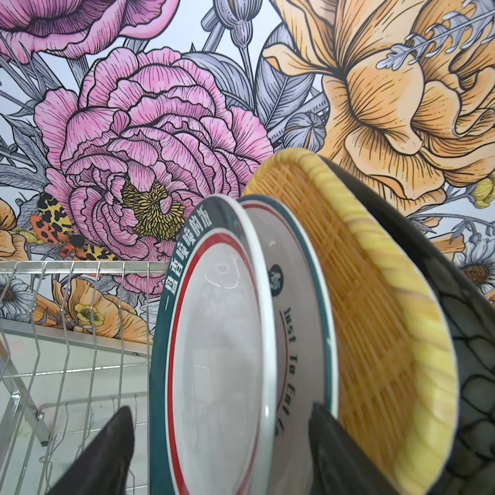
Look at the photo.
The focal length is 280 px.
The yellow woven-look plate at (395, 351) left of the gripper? no
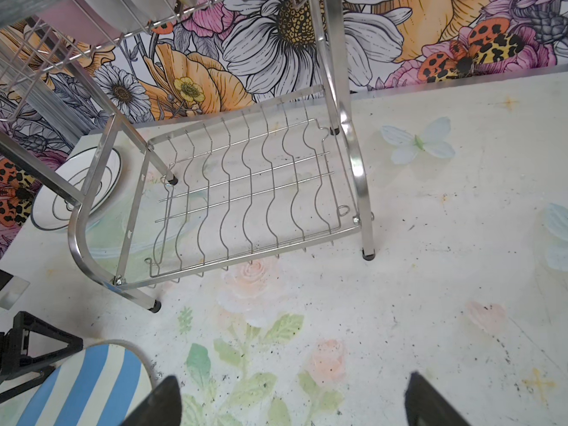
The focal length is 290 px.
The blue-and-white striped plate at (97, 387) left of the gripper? yes
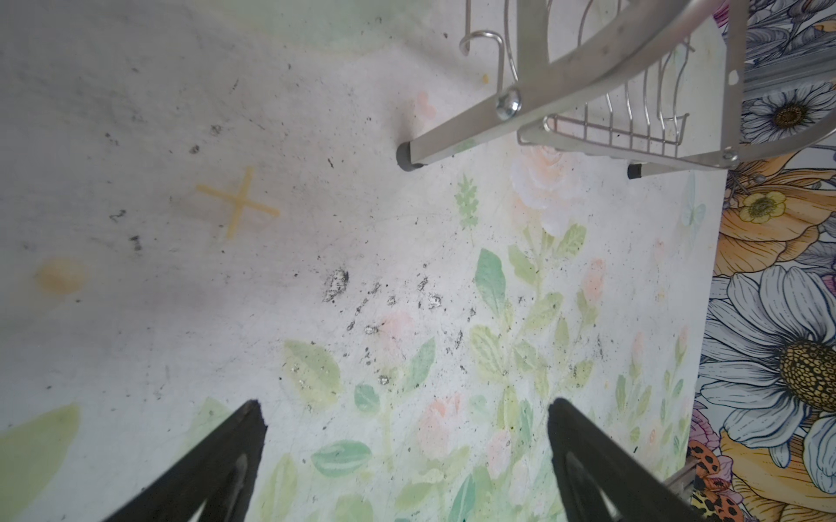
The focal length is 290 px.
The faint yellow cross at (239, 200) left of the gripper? yes
